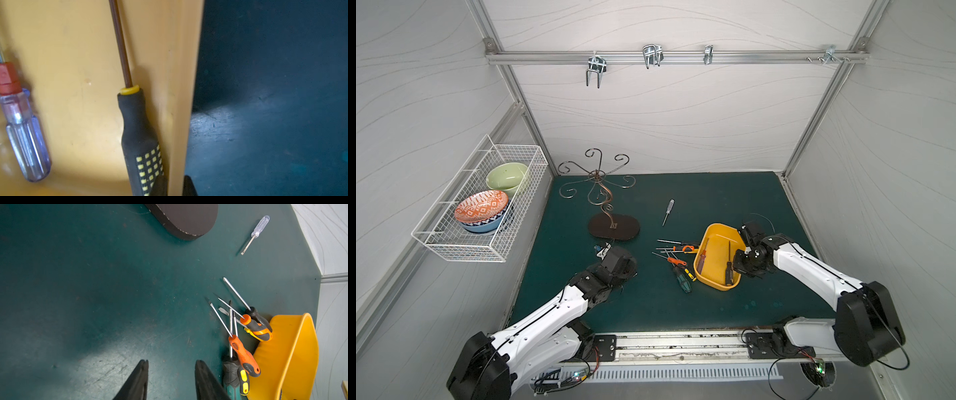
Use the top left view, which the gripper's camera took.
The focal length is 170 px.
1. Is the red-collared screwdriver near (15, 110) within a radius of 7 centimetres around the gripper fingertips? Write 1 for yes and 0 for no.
0
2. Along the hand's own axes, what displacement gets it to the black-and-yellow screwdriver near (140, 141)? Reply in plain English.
2.3 centimetres left, 0.7 centimetres up and 2.8 centimetres forward, relative to the hand.
